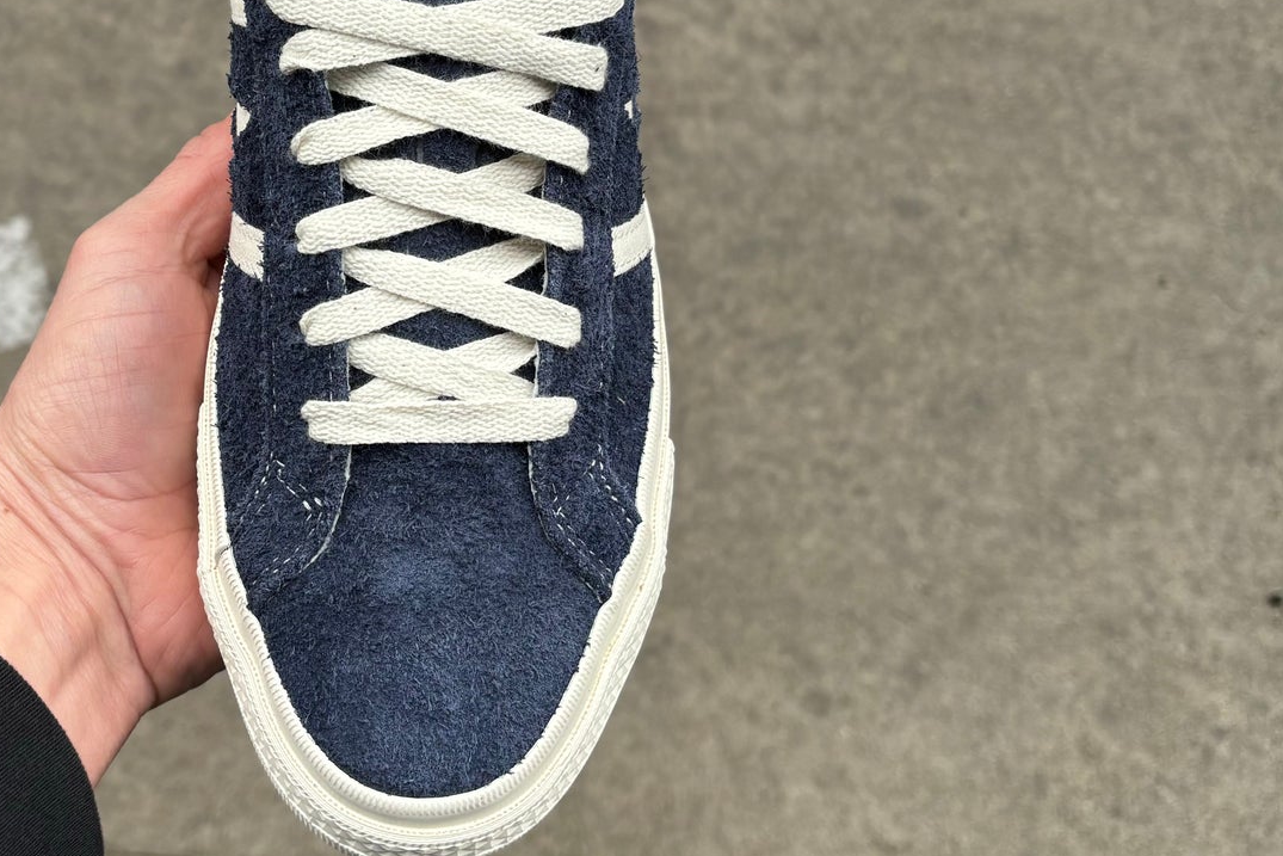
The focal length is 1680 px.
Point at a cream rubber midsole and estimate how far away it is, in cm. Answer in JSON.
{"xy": [543, 759], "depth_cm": 34.6}
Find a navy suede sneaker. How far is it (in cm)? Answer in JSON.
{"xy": [427, 221], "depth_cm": 37.0}
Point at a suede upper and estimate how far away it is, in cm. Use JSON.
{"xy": [424, 529], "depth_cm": 35.3}
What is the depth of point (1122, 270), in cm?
55.1
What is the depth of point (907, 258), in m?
0.549
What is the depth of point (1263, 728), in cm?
52.2
